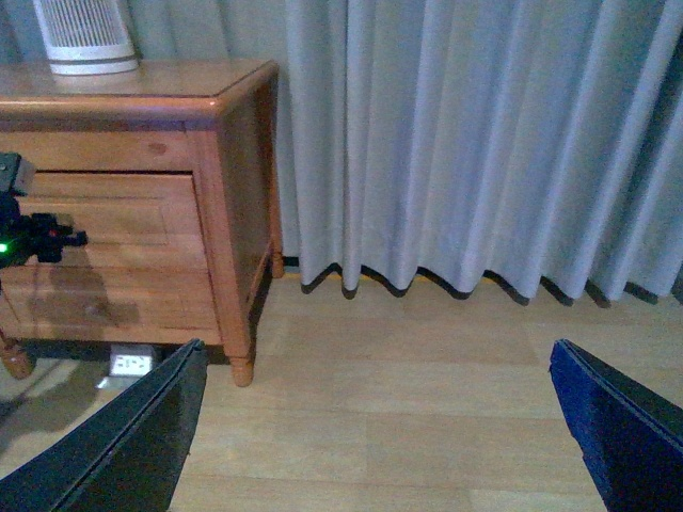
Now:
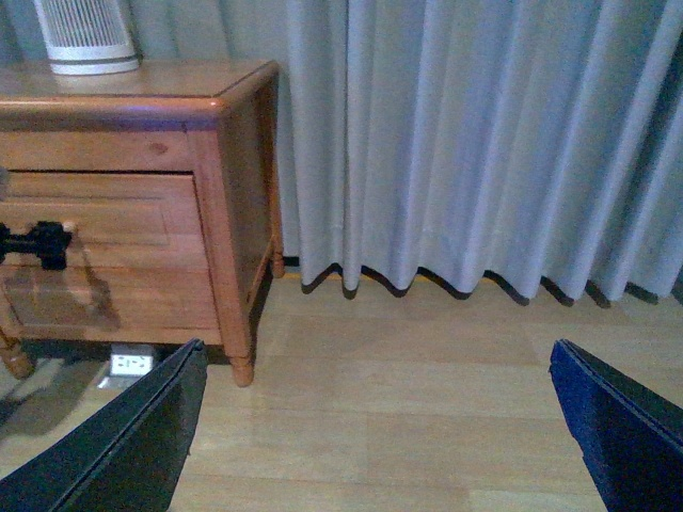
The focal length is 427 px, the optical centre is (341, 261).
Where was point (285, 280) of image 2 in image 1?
[285, 279]
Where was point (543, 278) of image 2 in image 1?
[543, 278]
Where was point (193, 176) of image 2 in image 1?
[192, 176]
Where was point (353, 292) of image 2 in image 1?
[353, 292]
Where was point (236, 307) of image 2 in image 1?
[235, 307]
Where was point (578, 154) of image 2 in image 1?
[578, 153]
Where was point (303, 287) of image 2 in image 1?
[303, 287]
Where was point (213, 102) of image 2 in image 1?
[213, 102]
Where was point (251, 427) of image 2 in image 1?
[251, 427]
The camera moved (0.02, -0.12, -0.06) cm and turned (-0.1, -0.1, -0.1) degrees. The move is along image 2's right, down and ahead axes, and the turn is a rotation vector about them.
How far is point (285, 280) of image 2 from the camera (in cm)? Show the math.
In image 1: (285, 279)
Lens distortion: small
Corrected for the turn = (285, 279) rotated by (0.1, 0.1, 0.1) degrees = (286, 278)
Shift in y = 278 - 280 = -2 px, too small to triangulate
Depth ≈ 108.8 cm
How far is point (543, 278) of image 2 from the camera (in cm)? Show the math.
In image 1: (543, 278)
Lens distortion: small
Corrected for the turn = (543, 278) rotated by (0.1, 0.1, 0.1) degrees = (544, 278)
Shift in x = 544 - 543 = 1 px, too small to triangulate
Depth ≈ 107.7 cm
